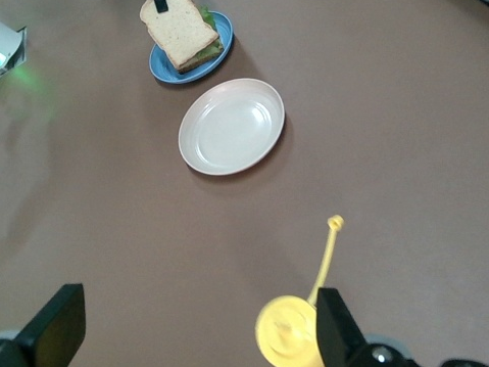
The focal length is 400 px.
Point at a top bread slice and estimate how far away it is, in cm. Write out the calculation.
Pixel: (179, 30)
Endpoints: (155, 41), (196, 8)
Span in the image = sqrt((196 - 155)^2 + (41 - 8)^2) = 53 px
Real span ≈ 10.4 cm
Depth = focal length * real span / span in the image = 400 * 10.4 / 53 = 78.5 cm
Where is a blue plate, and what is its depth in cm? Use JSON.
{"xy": [162, 69], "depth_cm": 86.0}
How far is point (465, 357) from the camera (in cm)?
41.9
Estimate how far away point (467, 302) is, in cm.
44.3
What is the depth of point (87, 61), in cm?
102.1
